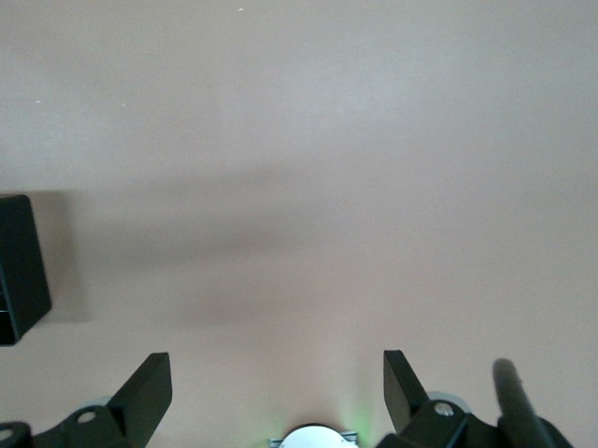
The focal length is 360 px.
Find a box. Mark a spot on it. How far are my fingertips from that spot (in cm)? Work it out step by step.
Where the fingertips would meet: at (277, 356), depth ≈ 16.4 cm
Box: at (19, 271), depth ≈ 58.3 cm
Ahead = object depth - fingertip depth = 58.3 - 16.4 = 41.9 cm
Right of the fingertips ≈ -44.9 cm
Down from the fingertips ≈ 1.5 cm
Total distance = √(ahead² + right² + down²) = √(41.9² + (-44.9)² + 1.5²) = 61.4 cm
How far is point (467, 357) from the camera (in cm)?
71.1
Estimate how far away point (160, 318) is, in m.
0.686
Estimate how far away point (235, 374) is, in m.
0.718
